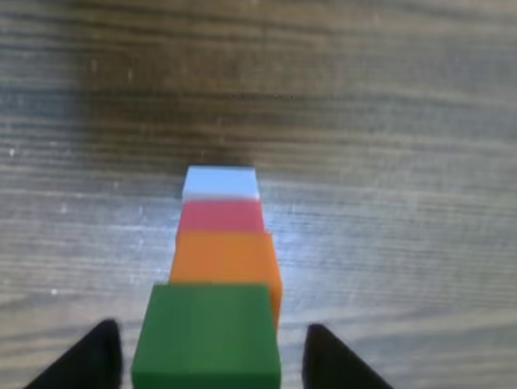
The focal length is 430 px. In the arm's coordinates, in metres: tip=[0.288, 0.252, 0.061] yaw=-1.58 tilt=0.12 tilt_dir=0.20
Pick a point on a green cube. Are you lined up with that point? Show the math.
Green cube: pixel (205, 357)
Where the gripper would land: (211, 344)
Offset right in the picture ≈ -0.001 m
Offset up in the picture ≈ 0.012 m (measured parallel to the ground, though from here the point appears below the landing spot)
Picture right, in the arm's axes = (cos(yaw), sin(yaw)) = (cos(-1.58), sin(-1.58)) = (-0.009, -1.000)
Picture up, in the arm's axes = (-sin(yaw), cos(yaw)) = (1.000, -0.009)
Move = offset right × picture right + offset up × picture up = -0.001 × (-0.009, -1.000) + 0.012 × (1.000, -0.009) = (0.012, 0.001) m
Goal = tip + move = (0.288, 0.252) + (0.012, 0.001) = (0.300, 0.253) m
Distance to move = √(0.012² + 0.001²) = 0.012 m
Lined up (within 0.02 m)? 0.012 < 0.02, so yes
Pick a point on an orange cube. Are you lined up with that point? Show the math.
Orange cube: pixel (231, 258)
Where the gripper would land: (211, 344)
Offset right in the picture ≈ 0.004 m
Offset up in the picture ≈ 0.014 m
Picture right, in the arm's axes = (cos(yaw), sin(yaw)) = (cos(-1.58), sin(-1.58)) = (-0.009, -1.000)
Picture up, in the arm's axes = (-sin(yaw), cos(yaw)) = (1.000, -0.009)
Move = offset right × picture right + offset up × picture up = 0.004 × (-0.009, -1.000) + 0.014 × (1.000, -0.009) = (0.014, -0.004) m
Goal = tip + move = (0.288, 0.252) + (0.014, -0.004) = (0.302, 0.248) m
Distance to move = √(0.014² + (-0.004)²) = 0.015 m
Lined up (within 0.02 m)? 0.015 < 0.02, so yes
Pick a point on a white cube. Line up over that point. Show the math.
White cube: pixel (221, 181)
Where the gripper would land: (211, 344)
Offset right in the picture ≈ 0.001 m
Offset up in the picture ≈ 0.020 m
Picture right, in the arm's axes = (cos(yaw), sin(yaw)) = (cos(-1.58), sin(-1.58)) = (-0.009, -1.000)
Picture up, in the arm's axes = (-sin(yaw), cos(yaw)) = (1.000, -0.009)
Move = offset right × picture right + offset up × picture up = 0.001 × (-0.009, -1.000) + 0.020 × (1.000, -0.009) = (0.020, -0.001) m
Goal = tip + move = (0.288, 0.252) + (0.020, -0.001) = (0.308, 0.251) m
Distance to move = √(0.020² + (-0.001)²) = 0.02002 m
Lined up before the move (within 0.02 m)? 0.02002 ≥ 0.02, so no
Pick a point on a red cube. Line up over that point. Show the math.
Red cube: pixel (222, 215)
Where the gripper would land: (211, 344)
Offset right in the picture ≈ 0.001 m
Offset up in the picture ≈ 0.017 m
Picture right, in the arm's axes = (cos(yaw), sin(yaw)) = (cos(-1.58), sin(-1.58)) = (-0.009, -1.000)
Picture up, in the arm's axes = (-sin(yaw), cos(yaw)) = (1.000, -0.009)
Move = offset right × picture right + offset up × picture up = 0.001 × (-0.009, -1.000) + 0.017 × (1.000, -0.009) = (0.017, -0.001) m
Goal = tip + move = (0.288, 0.252) + (0.017, -0.001) = (0.305, 0.251) m
Distance to move = √(0.017² + (-0.001)²) = 0.017 m
Lined up before the move (within 0.02 m)? 0.017 < 0.02, so yes
